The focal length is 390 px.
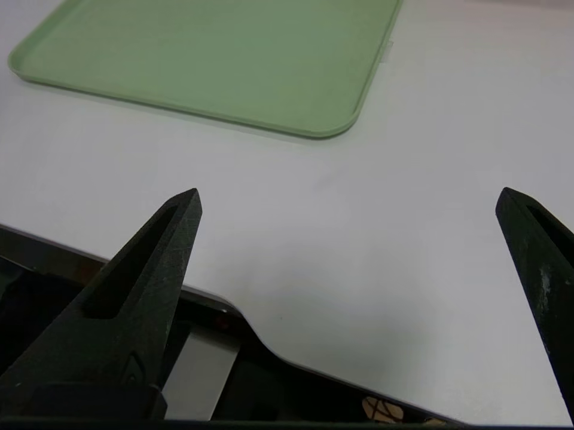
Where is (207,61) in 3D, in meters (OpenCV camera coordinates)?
(-0.077, -0.151, 0.389)

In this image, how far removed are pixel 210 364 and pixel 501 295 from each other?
232 millimetres

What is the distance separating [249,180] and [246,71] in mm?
127

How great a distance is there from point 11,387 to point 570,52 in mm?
440

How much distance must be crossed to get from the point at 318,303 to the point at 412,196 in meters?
0.105

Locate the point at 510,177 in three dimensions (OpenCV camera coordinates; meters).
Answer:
(0.167, -0.028, 0.278)

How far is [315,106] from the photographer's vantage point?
1.111 feet

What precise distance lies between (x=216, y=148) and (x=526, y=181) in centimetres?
24.6

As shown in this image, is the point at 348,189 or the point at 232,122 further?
the point at 232,122

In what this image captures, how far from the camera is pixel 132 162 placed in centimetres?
34.0

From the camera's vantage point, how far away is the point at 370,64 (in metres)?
0.356

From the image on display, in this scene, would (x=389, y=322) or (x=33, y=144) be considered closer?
(x=389, y=322)

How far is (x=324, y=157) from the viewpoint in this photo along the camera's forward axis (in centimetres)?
31.3

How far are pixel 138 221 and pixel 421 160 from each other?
0.737ft

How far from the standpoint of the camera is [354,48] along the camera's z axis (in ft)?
1.215

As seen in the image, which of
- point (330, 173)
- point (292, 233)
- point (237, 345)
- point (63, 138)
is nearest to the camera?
point (292, 233)

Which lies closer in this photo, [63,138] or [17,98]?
[63,138]

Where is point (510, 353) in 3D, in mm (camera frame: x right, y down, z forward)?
(133, 83, 219)

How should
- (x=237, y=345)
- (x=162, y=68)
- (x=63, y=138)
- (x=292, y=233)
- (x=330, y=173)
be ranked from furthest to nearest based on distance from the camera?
(x=162, y=68) → (x=63, y=138) → (x=237, y=345) → (x=330, y=173) → (x=292, y=233)

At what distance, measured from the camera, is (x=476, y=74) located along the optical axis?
33.4cm

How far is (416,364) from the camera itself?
0.740 feet

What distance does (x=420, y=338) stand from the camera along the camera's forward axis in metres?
0.232

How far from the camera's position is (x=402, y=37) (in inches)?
14.67
